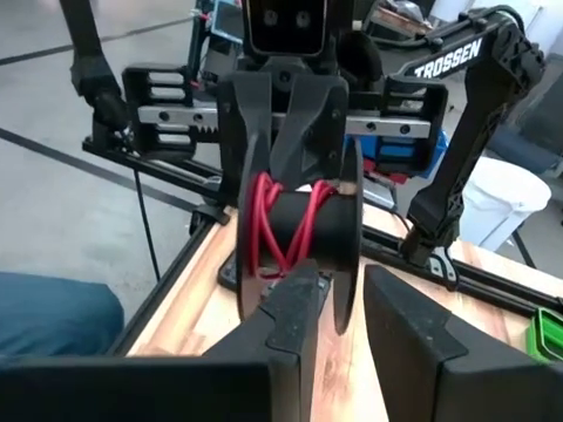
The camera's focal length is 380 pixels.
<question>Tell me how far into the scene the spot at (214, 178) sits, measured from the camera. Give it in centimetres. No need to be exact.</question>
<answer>71 cm, roughly.</answer>
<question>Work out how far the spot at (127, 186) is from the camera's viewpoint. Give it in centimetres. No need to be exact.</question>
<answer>It's about 189 cm away.</answer>
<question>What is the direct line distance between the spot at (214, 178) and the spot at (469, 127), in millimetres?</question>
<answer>They're about 435 mm apart.</answer>
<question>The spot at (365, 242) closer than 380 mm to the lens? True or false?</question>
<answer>False</answer>
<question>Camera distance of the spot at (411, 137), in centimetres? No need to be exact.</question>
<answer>23 cm or so.</answer>
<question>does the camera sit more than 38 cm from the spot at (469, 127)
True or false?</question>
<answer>True</answer>
